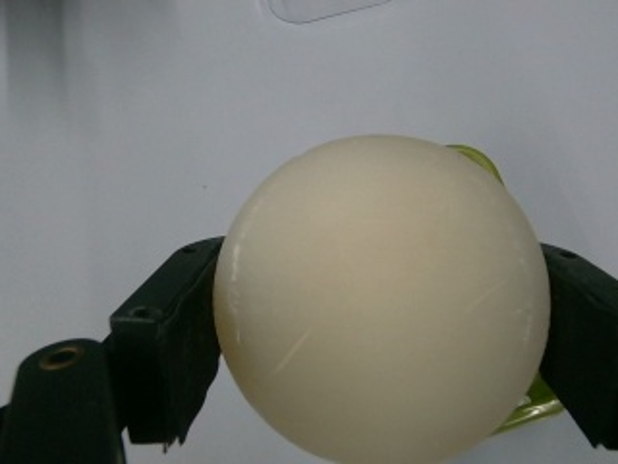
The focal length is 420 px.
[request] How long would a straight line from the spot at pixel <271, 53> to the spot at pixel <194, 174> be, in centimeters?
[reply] 9.9
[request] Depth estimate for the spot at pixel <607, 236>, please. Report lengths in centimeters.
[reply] 22.0
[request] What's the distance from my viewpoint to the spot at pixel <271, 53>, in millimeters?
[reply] 284
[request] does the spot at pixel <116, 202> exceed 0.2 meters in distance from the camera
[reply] yes
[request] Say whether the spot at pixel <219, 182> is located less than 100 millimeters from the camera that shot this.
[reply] no
